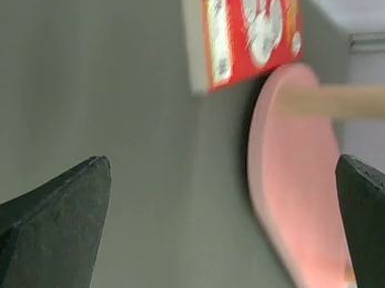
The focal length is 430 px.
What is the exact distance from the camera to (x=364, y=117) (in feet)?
1.287

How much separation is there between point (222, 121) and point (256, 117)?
37mm

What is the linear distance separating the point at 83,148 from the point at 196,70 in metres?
0.119

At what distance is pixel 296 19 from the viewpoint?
46.2 cm

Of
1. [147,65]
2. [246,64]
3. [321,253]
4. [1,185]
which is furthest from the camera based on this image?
[321,253]

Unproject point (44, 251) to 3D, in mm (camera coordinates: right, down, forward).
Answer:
(-33, 24, 100)

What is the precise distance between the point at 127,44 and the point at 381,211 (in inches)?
8.40

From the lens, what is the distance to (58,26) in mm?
238

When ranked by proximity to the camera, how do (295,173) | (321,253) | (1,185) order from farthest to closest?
(321,253), (295,173), (1,185)

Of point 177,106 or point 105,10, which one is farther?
point 177,106

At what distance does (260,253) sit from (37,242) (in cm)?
39.3

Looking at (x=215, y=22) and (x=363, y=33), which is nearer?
(x=215, y=22)

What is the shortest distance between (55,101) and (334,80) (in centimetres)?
51.0

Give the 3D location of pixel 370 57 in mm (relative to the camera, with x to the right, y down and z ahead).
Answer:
(315, -155, 741)

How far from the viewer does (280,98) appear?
1.392 feet

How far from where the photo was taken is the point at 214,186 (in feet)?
1.248

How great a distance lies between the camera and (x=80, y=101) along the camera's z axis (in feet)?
0.835

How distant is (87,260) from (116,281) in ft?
0.562

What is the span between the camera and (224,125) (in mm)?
387

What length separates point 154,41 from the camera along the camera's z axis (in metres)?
0.302

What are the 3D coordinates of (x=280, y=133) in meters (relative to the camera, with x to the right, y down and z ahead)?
(0.087, -0.011, 0.426)

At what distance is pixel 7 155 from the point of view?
22.1 cm

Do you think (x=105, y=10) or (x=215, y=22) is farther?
(x=215, y=22)
